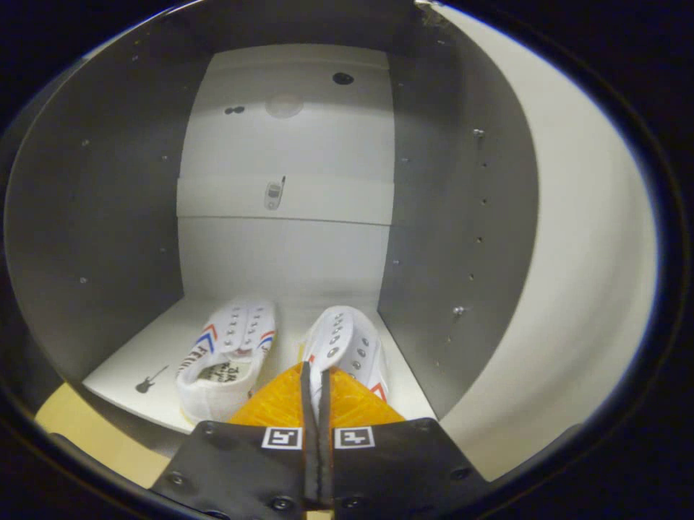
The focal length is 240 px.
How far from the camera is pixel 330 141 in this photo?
12.38 inches

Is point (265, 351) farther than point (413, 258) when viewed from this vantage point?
No

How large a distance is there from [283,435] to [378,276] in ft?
1.071

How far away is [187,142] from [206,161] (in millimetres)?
63

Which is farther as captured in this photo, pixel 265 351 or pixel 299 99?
pixel 299 99

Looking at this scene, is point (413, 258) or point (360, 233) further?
point (360, 233)

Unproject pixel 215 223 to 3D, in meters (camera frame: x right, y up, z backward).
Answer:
(-0.200, 0.067, -0.319)

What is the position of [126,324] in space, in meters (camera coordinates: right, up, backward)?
(-0.265, -0.089, -0.182)

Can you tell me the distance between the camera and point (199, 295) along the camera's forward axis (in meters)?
0.349

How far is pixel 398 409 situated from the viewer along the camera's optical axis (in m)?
0.169

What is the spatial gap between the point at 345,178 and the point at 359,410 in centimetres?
32.4

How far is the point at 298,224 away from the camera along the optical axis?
33.7 cm

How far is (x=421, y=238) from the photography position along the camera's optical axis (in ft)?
0.815

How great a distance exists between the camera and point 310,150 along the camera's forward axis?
314mm

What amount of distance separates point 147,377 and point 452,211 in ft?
1.136

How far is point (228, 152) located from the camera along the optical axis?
29.5 cm

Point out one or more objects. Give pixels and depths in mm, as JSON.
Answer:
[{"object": "cabinet floor", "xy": [152, 354], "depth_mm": 182}]

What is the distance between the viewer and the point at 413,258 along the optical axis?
26.7 cm
